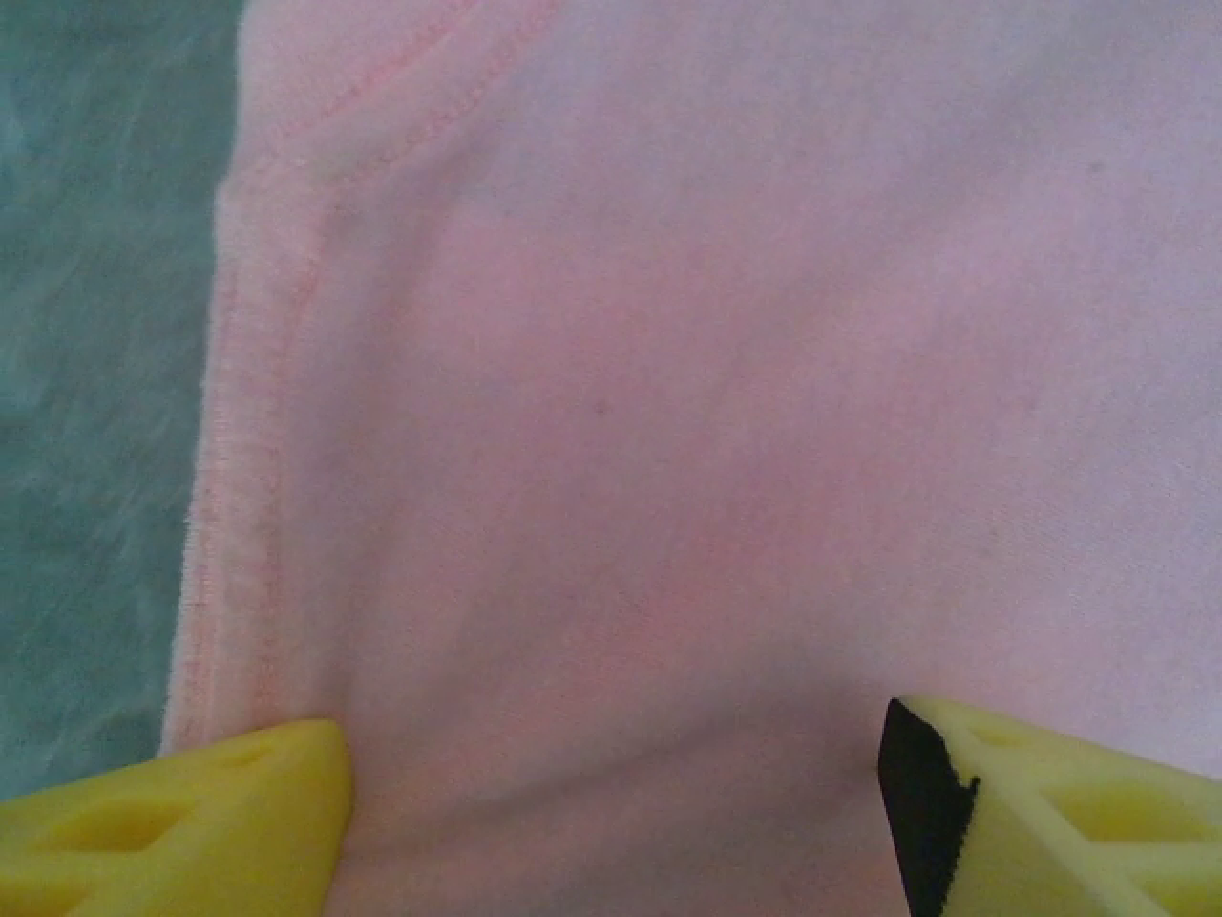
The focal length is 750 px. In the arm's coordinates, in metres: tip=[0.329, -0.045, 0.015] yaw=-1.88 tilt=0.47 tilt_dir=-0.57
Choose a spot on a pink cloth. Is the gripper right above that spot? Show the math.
Pink cloth: pixel (711, 377)
Where the gripper would land: (607, 727)
Offset right in the image ≈ 0.015 m
Offset up in the image ≈ 0.046 m
Image right, in the arm's axes = (cos(yaw), sin(yaw)) = (cos(-1.88), sin(-1.88)) = (-0.304, -0.953)
Image up, in the arm's axes = (-sin(yaw), cos(yaw)) = (0.953, -0.304)
Move = offset right * image right + offset up * image up = 0.015 * (-0.304, -0.953) + 0.046 * (0.953, -0.304) = (0.039, -0.028) m
New position = tip + move = (0.329, -0.045) + (0.039, -0.028) = (0.368, -0.073) m
Length of the move = sqrt(0.039^2 + (-0.028)^2) = 0.048 m
Lined up (within 0.02 m)? 0.048 >= 0.02, so no
